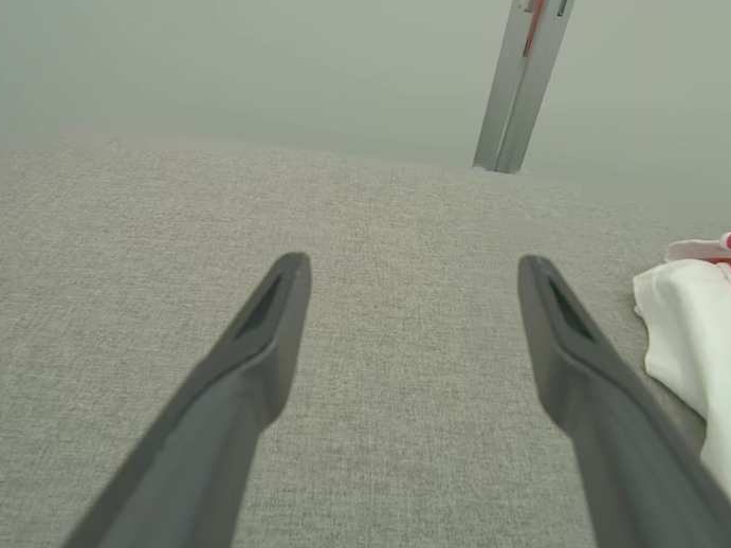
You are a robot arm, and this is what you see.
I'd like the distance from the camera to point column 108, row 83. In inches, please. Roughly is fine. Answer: 28
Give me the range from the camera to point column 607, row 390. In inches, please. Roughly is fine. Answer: 3
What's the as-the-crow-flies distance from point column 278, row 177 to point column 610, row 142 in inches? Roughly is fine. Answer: 22
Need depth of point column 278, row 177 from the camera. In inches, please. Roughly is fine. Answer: 15
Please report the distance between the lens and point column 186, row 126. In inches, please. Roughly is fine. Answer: 29
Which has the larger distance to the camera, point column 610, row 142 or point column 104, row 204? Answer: point column 610, row 142
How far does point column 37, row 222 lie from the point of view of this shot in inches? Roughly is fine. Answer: 12
